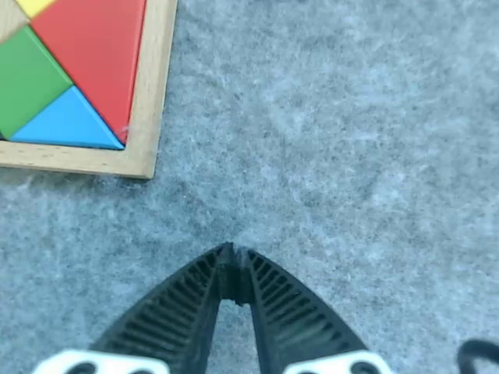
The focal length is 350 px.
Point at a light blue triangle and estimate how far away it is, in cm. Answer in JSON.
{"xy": [69, 125], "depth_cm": 13.7}
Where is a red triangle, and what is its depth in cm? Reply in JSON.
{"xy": [97, 47], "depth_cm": 14.1}
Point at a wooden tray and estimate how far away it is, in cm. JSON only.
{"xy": [154, 78], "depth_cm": 13.9}
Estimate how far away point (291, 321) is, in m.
0.089
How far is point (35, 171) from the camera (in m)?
0.145
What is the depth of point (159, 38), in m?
0.142
